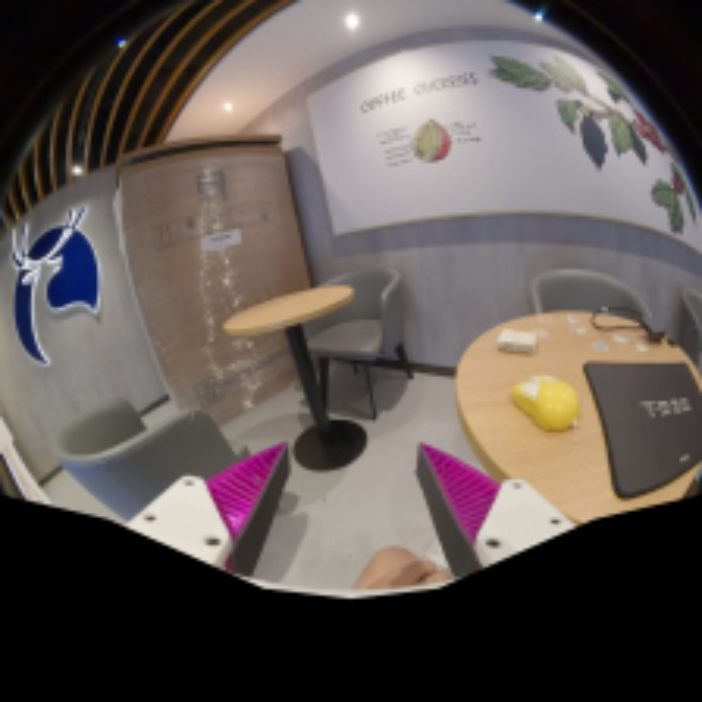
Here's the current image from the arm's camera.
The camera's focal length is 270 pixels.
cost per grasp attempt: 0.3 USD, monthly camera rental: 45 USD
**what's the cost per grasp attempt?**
0.3 USD

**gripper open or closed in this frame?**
It's open, with a wide gap between the fingers.

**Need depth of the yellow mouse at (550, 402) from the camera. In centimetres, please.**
~22.5 cm.

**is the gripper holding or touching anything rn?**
No, there's nothing between the fingers.

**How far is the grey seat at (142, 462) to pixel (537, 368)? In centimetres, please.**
~80.4 cm.

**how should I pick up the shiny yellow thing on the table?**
gently, from both sides

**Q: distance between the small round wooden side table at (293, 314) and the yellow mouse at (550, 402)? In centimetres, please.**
~81.3 cm.

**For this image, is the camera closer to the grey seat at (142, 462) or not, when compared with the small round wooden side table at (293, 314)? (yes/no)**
Yes.

